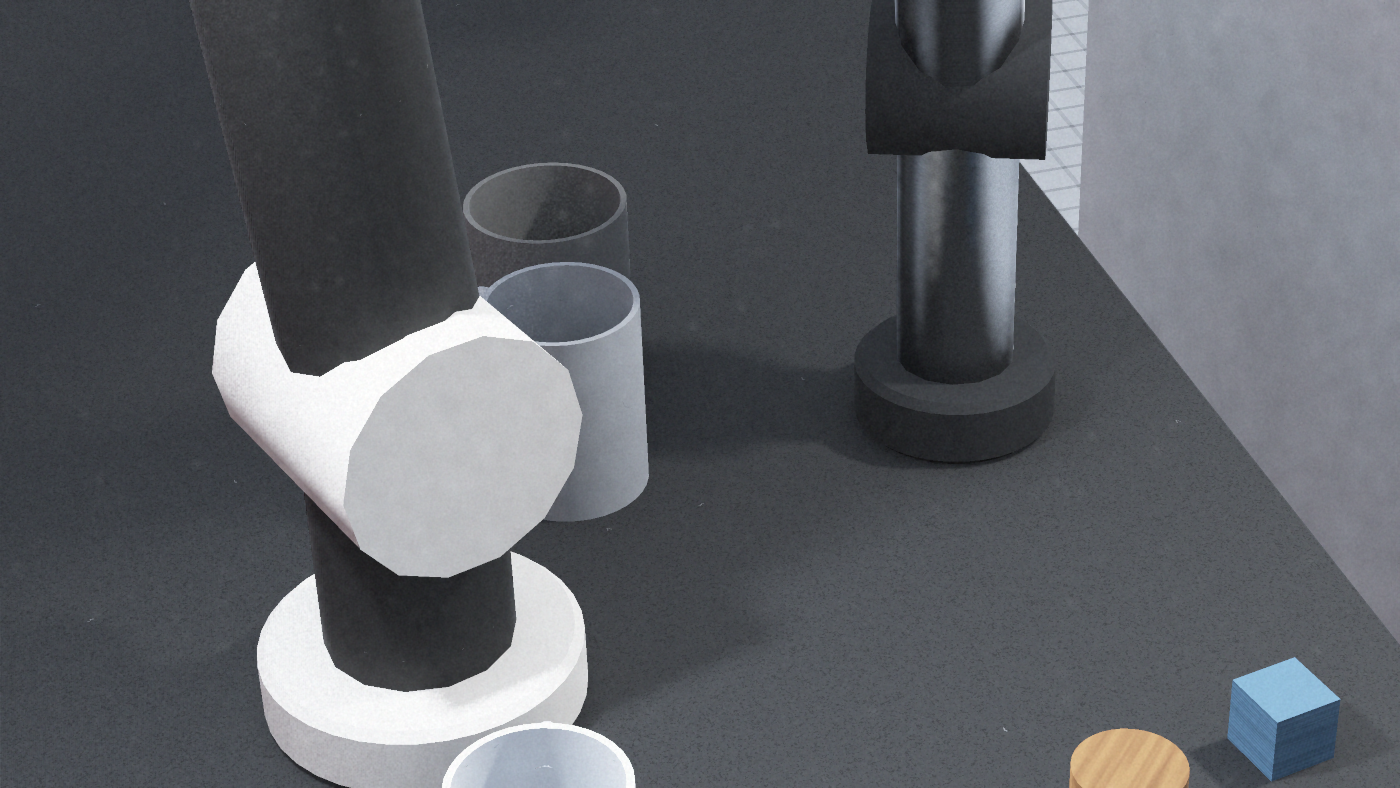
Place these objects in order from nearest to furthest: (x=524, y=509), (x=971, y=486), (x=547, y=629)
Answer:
(x=524, y=509)
(x=547, y=629)
(x=971, y=486)

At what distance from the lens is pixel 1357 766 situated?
1198mm

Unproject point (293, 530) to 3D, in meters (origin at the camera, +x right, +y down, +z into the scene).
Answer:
(-0.192, 0.065, 1.363)

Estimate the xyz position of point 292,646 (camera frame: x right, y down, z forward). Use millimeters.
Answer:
(-174, 108, 1232)

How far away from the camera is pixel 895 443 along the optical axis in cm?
139.3

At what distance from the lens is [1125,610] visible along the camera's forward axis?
4.236 ft

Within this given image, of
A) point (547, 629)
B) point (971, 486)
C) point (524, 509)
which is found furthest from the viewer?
point (971, 486)

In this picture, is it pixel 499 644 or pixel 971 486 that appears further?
pixel 971 486

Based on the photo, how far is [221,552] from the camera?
135.0cm

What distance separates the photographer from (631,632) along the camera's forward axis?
128.9cm

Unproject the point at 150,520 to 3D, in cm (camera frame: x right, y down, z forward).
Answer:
(-26.2, 6.0, 137.4)

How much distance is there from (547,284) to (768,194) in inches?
10.88

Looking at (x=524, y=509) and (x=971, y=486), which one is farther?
(x=971, y=486)

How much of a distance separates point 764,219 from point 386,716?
1.618 feet

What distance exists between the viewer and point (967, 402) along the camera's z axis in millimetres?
1373

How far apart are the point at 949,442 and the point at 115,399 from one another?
42.5 centimetres

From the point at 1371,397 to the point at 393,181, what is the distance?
3.370 ft

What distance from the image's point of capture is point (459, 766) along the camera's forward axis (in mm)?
1045

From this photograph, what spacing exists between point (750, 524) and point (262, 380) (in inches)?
11.53

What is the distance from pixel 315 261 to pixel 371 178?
4.3 cm

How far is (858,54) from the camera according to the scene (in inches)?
69.30

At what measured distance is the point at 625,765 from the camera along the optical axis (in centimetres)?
104.2

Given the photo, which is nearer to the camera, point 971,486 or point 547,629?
point 547,629
